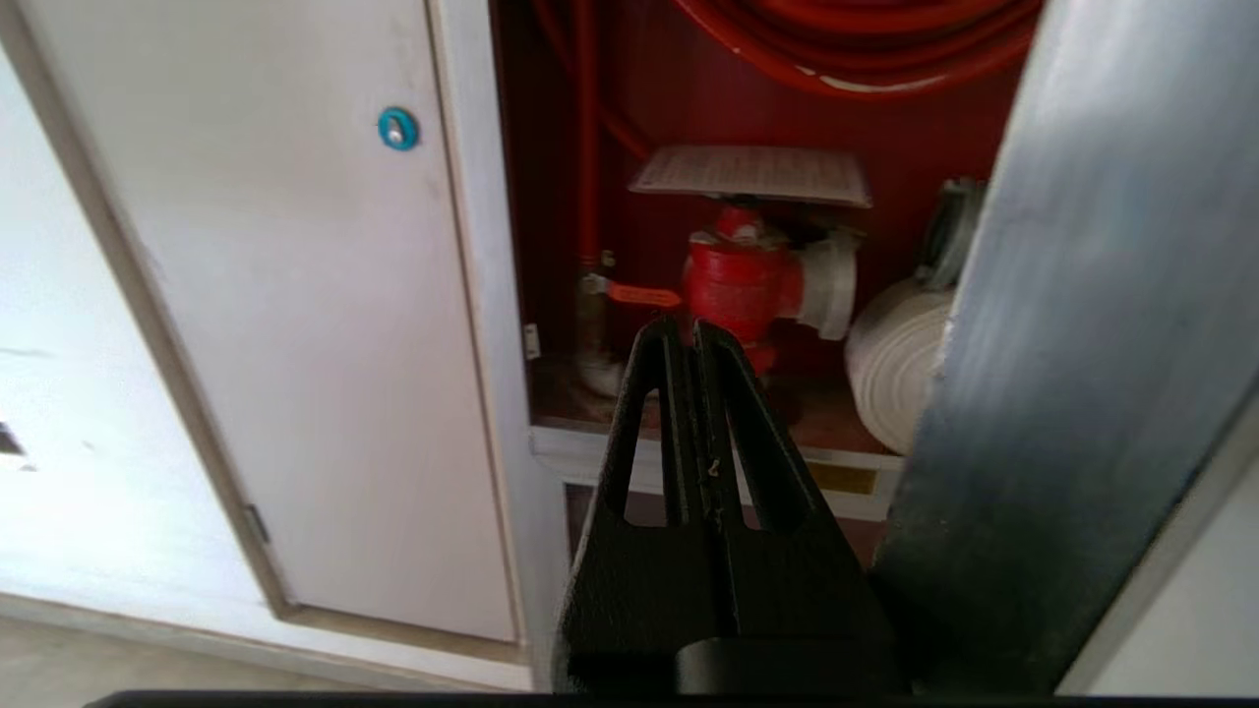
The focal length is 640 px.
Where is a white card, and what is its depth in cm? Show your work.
Position in the image: (751, 174)
Edges: (644, 166), (865, 180)
Size in pixels = √((865 − 644)² + (180 − 166)²) = 221 px
True size ≈ 19.7 cm
Distance = focal length × true size ÷ size in pixels = 640 × 19.7 ÷ 221 = 57.0 cm
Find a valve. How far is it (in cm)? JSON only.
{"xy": [738, 285], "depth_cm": 60.9}
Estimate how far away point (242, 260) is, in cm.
90.8
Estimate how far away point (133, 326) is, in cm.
97.4
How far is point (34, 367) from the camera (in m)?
1.07
